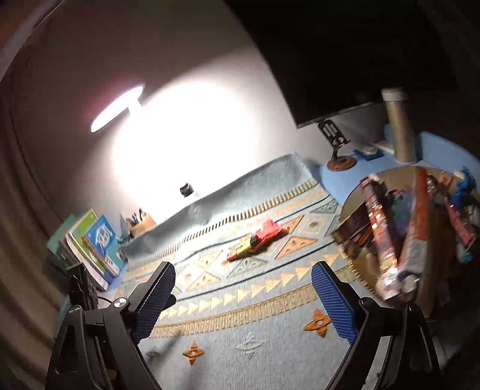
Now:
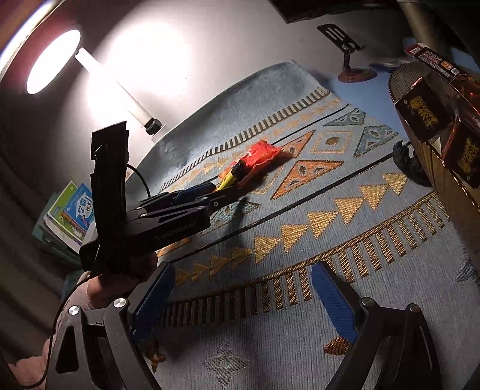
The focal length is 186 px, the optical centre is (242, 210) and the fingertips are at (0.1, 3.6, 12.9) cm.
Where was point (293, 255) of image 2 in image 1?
[287, 288]
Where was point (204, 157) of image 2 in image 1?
[224, 222]
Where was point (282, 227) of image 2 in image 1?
[281, 274]
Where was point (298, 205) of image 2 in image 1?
[290, 263]
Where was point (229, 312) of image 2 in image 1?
[251, 318]
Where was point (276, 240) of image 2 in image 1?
[277, 281]
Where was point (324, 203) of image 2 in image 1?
[304, 262]
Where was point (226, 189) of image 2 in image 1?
[245, 250]
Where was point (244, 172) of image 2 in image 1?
[258, 241]
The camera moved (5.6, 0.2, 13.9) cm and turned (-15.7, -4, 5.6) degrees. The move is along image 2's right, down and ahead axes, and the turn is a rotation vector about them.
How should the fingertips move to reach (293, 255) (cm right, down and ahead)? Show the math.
Same point in image 1: (287, 288)
Lens distortion: too large to triangulate
Estimated depth ≈ 13.8 cm
Right of the camera ≈ 4.0 cm
Down from the camera ≈ 3.4 cm
Offset = (right, down, depth) - fingertips = (4.0, 3.4, 13.8) - (0.1, 3.6, 12.9) = (3.9, -0.2, 0.9) cm
If I closed now, would that point be between the fingertips? maybe
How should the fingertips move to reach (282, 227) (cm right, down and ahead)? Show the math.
Same point in image 1: (281, 274)
Lens distortion: too large to triangulate
Estimated depth ≈ 16.0 cm
Right of the camera = (x - centre x) × depth / focal length = (282 - 242) × 16.0 / 186 = 3.4 cm
Down from the camera = (y - centre y) × depth / focal length = (227 - 210) × 16.0 / 186 = 1.5 cm
Offset = (right, down, depth) - fingertips = (3.4, 1.5, 16.0) - (0.1, 3.6, 12.9) = (3.3, -2.1, 3.1) cm
If I closed now, would that point be between the fingertips? no
